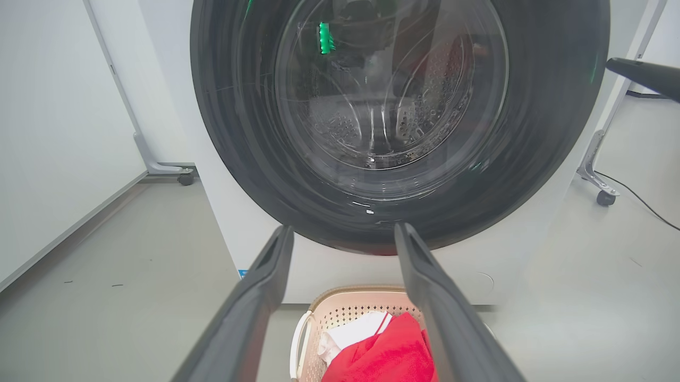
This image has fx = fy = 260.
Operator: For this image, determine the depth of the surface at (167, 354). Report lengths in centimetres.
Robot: 49.6 centimetres
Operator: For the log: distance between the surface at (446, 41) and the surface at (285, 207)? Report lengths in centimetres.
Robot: 30.4 centimetres
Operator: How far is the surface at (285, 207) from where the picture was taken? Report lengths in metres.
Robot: 0.380 metres
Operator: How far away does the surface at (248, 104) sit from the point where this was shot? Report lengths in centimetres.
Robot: 33.3 centimetres
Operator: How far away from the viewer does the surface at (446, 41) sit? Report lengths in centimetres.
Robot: 30.6 centimetres
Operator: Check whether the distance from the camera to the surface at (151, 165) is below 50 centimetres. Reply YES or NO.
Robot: NO
